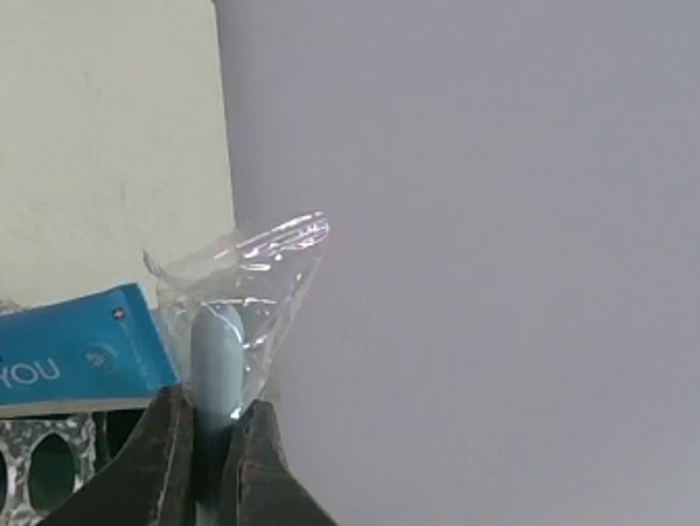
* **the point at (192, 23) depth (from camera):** 82 cm.
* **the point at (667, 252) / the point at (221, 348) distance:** 72 cm.
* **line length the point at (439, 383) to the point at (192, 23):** 43 cm.
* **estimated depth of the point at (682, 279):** 78 cm.
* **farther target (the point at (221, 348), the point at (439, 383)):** The point at (439, 383).
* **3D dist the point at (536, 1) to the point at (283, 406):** 48 cm.
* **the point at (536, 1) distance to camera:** 84 cm.
